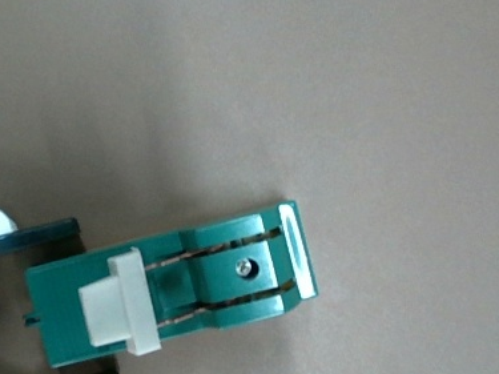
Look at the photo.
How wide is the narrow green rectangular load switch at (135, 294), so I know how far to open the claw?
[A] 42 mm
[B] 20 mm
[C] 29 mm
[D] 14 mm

[A]

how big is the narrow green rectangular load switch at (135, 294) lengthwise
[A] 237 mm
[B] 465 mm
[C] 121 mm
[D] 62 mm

[C]

